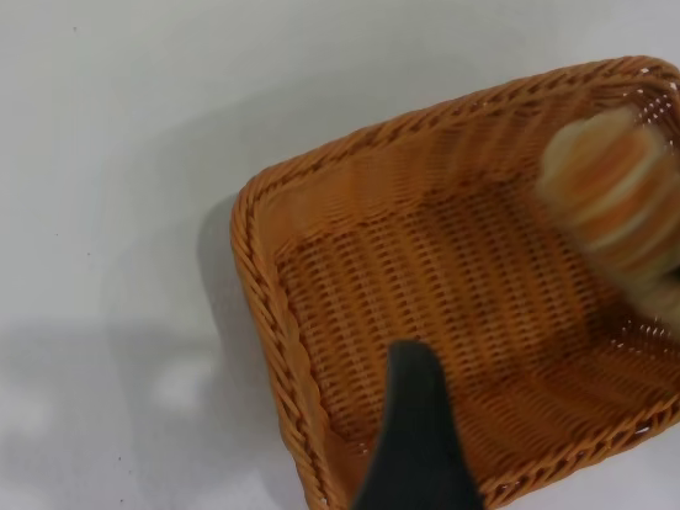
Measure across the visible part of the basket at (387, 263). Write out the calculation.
Real size ≈ 21.3 cm
Edge pixels: (441, 104), (543, 486)
Size in the image = √((543 − 441)² + (486 − 104)²) = 395 px
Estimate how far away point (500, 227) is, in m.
0.502
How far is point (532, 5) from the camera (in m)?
0.556
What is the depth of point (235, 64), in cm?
49.9
